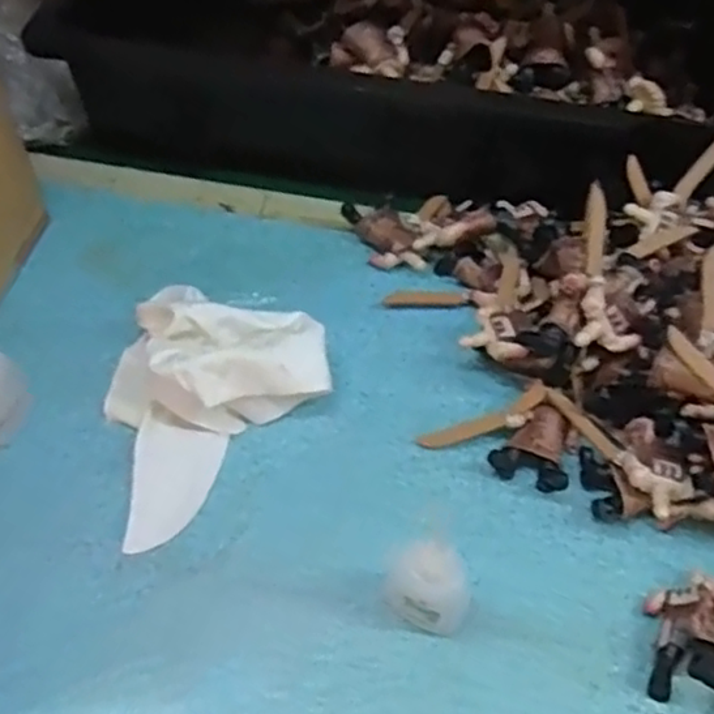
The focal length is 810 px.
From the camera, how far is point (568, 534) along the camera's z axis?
1.279 ft

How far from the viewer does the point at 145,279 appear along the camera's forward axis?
473 mm

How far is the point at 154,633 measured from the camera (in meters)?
0.361

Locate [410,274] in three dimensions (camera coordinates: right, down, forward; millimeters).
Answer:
(32, -49, 475)

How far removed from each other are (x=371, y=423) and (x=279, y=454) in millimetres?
50

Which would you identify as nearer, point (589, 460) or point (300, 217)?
point (589, 460)

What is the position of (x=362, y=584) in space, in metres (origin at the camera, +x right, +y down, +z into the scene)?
(0.003, 0.104, 0.373)

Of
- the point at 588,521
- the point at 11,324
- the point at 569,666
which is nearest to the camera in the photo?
the point at 569,666

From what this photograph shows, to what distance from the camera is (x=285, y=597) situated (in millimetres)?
372

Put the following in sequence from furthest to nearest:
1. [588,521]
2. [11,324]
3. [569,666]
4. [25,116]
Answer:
1. [25,116]
2. [11,324]
3. [588,521]
4. [569,666]

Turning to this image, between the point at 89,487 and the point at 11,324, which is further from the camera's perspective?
the point at 11,324

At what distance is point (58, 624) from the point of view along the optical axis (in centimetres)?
35.9

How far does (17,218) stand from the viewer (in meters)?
0.450

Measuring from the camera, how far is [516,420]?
406mm

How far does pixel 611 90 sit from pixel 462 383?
0.213 metres

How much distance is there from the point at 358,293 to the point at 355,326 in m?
0.025

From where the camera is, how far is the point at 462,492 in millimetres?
400

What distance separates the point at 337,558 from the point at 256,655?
56mm

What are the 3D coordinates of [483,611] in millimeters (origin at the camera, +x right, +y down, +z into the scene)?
(57, 115, 364)

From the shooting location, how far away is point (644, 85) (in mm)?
495

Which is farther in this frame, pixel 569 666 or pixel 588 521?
pixel 588 521

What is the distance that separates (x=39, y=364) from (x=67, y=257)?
0.081 m

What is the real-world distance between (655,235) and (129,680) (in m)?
0.333
